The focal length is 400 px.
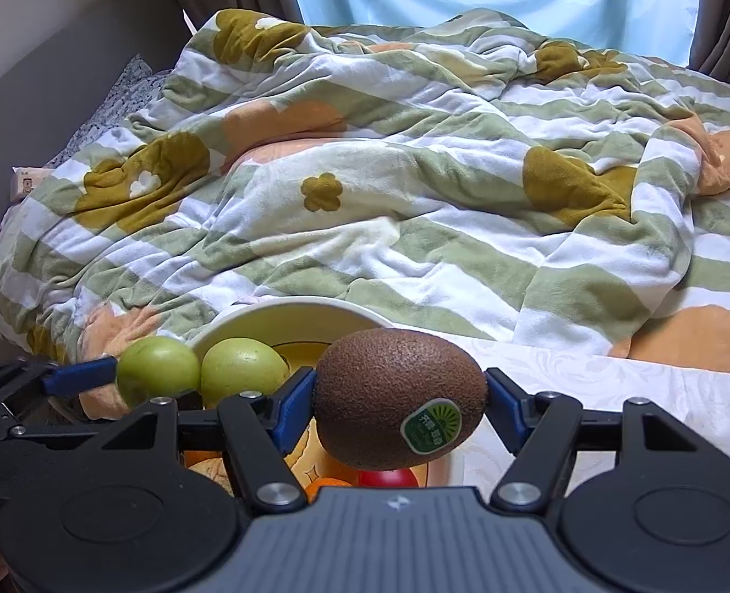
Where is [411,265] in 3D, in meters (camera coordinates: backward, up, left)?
(-0.516, 0.039, -0.059)

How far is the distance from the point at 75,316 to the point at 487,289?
69.7 cm

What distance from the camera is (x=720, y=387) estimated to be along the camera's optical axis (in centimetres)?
19.3

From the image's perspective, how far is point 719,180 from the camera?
18.18 inches

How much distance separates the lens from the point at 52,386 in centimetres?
18.8

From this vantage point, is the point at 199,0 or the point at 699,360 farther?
the point at 199,0

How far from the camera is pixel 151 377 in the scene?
19.6 cm

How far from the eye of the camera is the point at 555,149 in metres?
0.61

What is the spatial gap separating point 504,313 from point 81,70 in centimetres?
123.7

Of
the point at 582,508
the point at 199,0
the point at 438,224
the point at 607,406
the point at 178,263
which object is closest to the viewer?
the point at 582,508

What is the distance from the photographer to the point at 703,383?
201 mm

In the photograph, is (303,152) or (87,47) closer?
(303,152)

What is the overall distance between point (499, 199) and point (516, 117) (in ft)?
0.84

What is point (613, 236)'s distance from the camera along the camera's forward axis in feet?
1.36

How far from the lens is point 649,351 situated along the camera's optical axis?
1.174 feet

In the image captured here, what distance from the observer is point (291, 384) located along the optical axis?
0.394 ft

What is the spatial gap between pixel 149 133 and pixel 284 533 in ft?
3.10

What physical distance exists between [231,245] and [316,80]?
0.33 meters

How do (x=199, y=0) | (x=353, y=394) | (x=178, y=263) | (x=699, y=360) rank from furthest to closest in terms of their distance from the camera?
(x=199, y=0) → (x=178, y=263) → (x=699, y=360) → (x=353, y=394)

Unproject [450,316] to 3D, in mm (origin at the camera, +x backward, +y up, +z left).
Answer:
(-438, -22, -93)

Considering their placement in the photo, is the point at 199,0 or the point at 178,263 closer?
the point at 178,263

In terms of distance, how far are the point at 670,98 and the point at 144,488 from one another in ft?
3.02

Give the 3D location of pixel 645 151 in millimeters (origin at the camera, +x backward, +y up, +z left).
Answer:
(-497, 222, -431)
